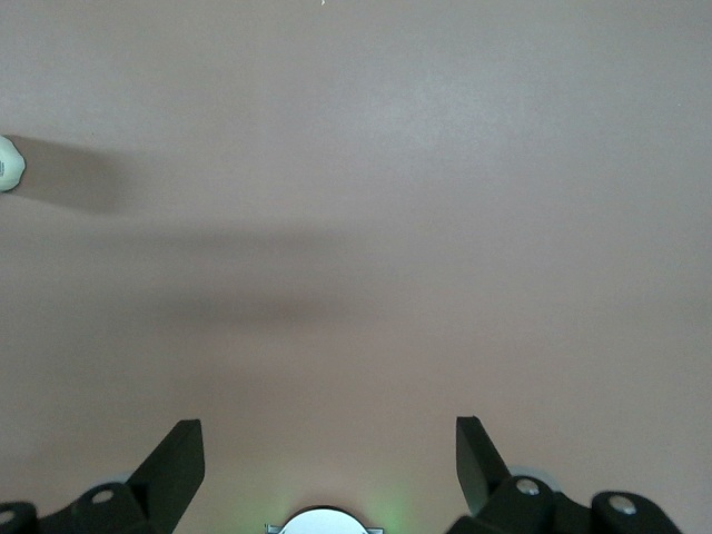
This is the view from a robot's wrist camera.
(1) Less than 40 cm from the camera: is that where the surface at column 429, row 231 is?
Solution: no
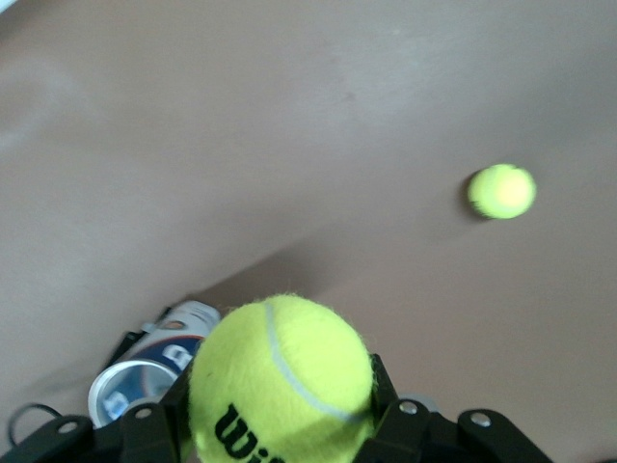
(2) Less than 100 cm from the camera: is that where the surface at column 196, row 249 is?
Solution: yes
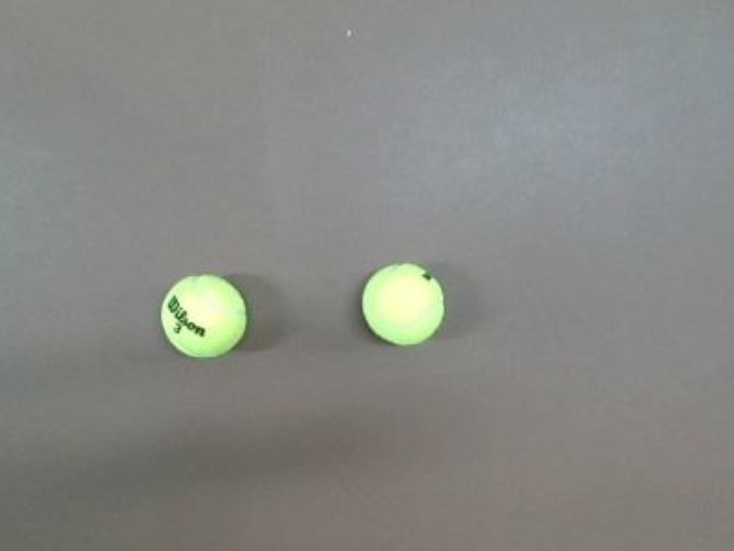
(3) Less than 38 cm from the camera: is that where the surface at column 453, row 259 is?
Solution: no
